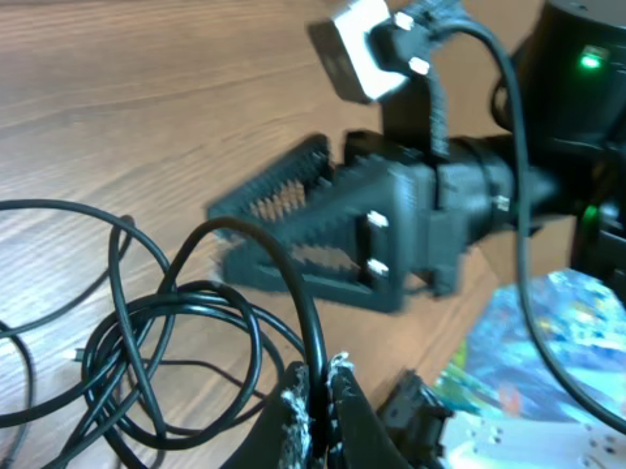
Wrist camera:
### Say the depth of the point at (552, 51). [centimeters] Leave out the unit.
18.5

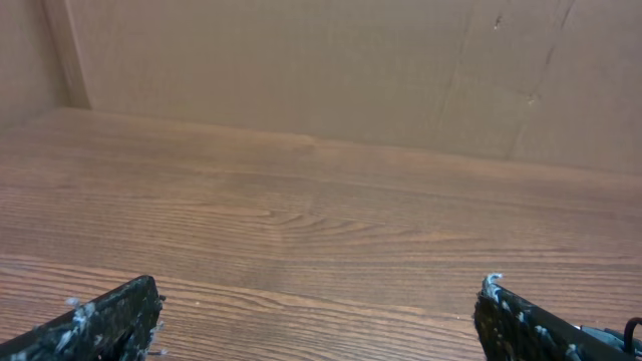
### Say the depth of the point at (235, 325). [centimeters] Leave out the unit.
27.0

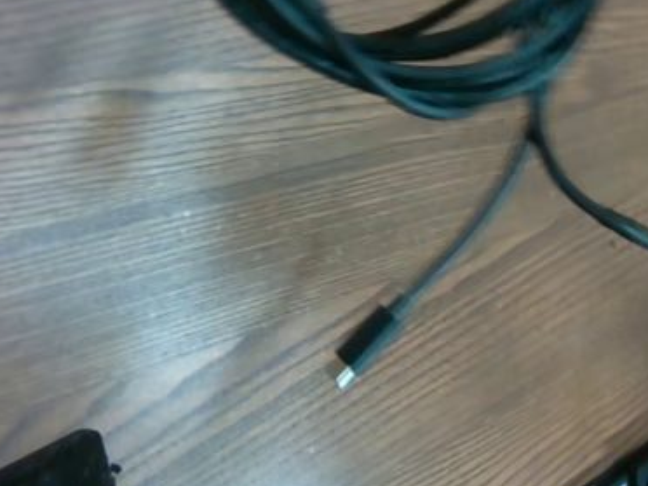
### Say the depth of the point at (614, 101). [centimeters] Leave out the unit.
48.9

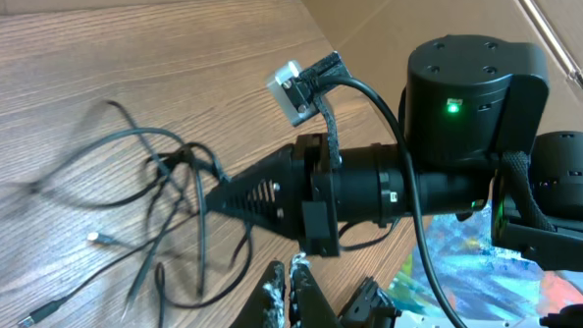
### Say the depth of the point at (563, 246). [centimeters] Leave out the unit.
18.9

